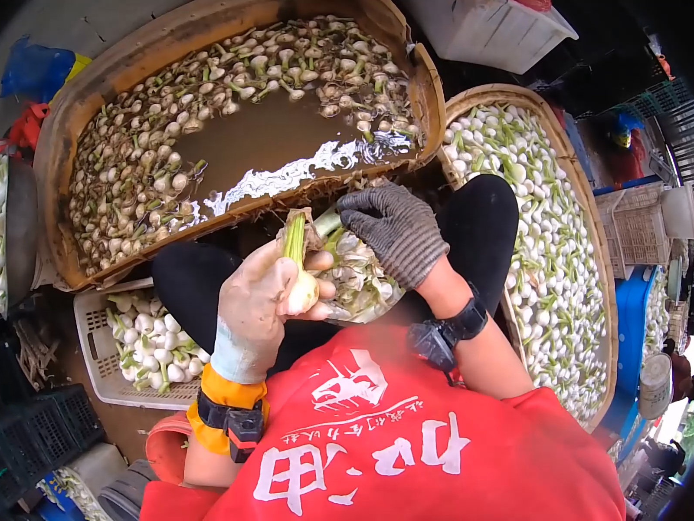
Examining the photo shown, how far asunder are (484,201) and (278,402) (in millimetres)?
427

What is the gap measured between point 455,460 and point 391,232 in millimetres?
214

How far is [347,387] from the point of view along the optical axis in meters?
0.271

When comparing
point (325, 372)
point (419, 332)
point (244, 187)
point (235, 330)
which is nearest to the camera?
point (235, 330)

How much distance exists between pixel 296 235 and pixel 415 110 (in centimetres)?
56.9

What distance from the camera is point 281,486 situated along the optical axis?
133 millimetres

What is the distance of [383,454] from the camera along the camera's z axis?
6.66 inches

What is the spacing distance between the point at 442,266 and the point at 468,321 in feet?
0.208

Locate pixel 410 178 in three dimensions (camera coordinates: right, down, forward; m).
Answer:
(0.212, -0.271, 0.846)

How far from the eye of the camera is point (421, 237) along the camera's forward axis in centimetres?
24.9

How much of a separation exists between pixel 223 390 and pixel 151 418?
960 millimetres

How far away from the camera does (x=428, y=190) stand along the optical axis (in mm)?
862

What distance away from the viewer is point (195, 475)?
201mm

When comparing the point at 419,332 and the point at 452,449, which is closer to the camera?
the point at 452,449

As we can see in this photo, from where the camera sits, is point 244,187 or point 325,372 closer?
point 325,372

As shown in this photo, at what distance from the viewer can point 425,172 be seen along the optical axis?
87.0cm

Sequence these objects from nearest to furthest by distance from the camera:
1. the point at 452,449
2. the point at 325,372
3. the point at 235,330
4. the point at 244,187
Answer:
1. the point at 452,449
2. the point at 235,330
3. the point at 325,372
4. the point at 244,187

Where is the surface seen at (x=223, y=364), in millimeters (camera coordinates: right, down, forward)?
(-112, 94, 212)

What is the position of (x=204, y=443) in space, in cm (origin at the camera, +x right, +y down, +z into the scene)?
(-15.1, 19.6, 20.7)

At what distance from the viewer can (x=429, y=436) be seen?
6.89 inches

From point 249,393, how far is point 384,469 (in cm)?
15.1

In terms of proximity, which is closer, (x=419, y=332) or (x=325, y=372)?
(x=419, y=332)

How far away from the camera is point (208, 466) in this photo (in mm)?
202
